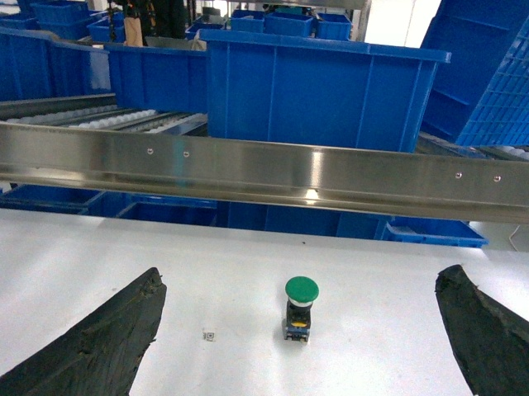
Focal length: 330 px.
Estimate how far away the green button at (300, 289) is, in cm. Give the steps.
Physical span ≈ 3.7 cm
Edge pixels: (285, 289), (318, 289)
Apparent span = 318 − 285 = 33 px
Depth = focal length × physical span ÷ apparent span = 330 × 3.7 ÷ 33 = 37.0 cm
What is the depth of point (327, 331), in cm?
41.9
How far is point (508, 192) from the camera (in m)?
0.508
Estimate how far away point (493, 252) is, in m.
0.594
